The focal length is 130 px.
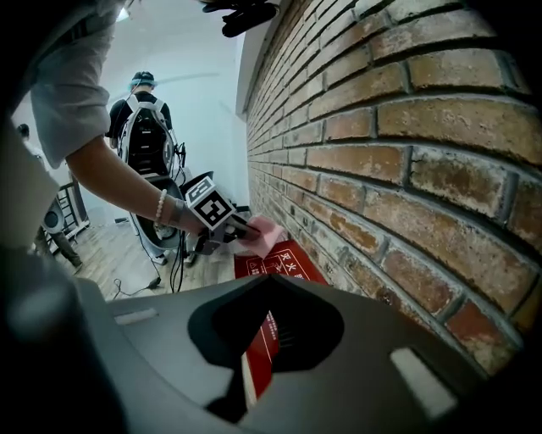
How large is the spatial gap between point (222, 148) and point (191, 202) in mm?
1769

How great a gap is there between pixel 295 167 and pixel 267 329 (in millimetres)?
411

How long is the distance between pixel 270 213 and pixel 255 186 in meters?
0.536

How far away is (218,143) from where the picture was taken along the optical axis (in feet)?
5.255

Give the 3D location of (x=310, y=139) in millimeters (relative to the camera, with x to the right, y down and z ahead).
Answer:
(99, -188, 291)

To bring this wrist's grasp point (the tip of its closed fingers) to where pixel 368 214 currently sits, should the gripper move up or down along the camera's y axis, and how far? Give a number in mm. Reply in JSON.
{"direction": "up", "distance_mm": 52}

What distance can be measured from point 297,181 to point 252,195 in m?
1.126

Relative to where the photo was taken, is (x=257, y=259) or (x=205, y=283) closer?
(x=257, y=259)

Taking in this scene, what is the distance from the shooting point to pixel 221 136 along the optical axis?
1.575m

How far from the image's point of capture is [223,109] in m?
1.440

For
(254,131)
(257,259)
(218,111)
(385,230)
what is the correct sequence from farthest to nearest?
(218,111)
(254,131)
(257,259)
(385,230)

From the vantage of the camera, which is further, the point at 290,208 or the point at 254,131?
the point at 254,131

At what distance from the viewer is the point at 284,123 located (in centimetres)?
41.7

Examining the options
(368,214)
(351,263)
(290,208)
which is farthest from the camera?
(290,208)

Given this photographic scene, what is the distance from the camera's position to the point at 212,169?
5.667 ft

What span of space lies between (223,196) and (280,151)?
1.206 feet

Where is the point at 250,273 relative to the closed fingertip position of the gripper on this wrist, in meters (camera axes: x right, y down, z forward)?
(-0.045, 0.094, 0.191)

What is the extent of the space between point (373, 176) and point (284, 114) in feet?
1.381

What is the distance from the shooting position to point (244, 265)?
323 mm

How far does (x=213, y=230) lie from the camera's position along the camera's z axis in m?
0.243

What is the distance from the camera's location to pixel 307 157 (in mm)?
316

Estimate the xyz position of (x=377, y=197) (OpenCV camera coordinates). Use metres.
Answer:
(0.153, -0.023, 0.154)

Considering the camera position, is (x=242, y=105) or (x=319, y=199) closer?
(x=319, y=199)

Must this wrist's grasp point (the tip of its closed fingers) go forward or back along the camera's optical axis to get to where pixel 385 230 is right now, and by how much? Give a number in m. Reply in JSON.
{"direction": "forward", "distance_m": 0.038}

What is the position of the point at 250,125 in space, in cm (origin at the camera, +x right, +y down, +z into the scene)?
(-22.3, -93.2, 120.2)

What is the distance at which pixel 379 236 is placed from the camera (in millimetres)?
154

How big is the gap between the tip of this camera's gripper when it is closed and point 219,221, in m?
0.167
